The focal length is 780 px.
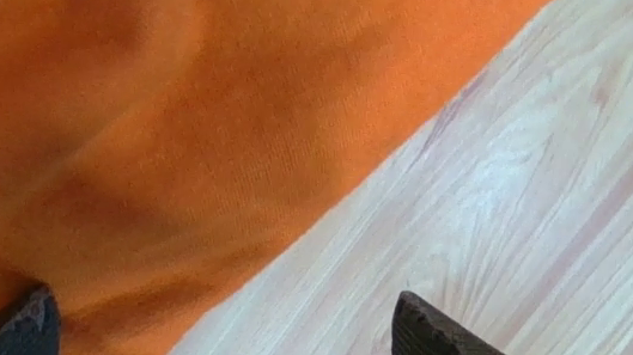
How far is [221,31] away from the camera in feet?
0.420

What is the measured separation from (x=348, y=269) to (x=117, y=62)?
9.4cm

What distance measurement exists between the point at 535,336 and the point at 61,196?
0.549 feet

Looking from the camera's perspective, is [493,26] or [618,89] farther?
[618,89]

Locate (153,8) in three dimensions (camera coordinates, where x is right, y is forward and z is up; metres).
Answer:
(-0.025, 0.117, 0.025)

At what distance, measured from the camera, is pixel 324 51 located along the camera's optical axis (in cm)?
13.4

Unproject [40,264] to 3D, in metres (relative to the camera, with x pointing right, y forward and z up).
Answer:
(-0.048, 0.129, -0.015)

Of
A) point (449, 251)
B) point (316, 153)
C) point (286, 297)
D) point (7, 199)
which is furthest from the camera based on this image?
point (449, 251)

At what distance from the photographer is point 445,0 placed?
143mm

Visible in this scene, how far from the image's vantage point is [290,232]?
0.151 m

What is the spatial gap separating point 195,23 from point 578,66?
4.79 inches

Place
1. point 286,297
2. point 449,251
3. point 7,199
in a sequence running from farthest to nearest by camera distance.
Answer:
point 449,251 → point 286,297 → point 7,199

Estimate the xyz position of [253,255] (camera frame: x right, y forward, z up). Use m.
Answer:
(-0.013, 0.151, -0.015)

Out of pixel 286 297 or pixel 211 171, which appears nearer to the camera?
pixel 211 171

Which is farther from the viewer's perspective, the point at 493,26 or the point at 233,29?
the point at 493,26

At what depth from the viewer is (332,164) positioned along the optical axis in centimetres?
14.3

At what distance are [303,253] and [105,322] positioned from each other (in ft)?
0.177

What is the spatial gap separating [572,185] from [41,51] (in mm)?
160

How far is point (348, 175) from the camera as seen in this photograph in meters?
0.147

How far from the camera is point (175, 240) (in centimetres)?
13.7

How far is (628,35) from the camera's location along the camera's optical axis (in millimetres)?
217

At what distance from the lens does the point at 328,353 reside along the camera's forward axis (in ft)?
0.654

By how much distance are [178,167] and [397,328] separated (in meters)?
0.051
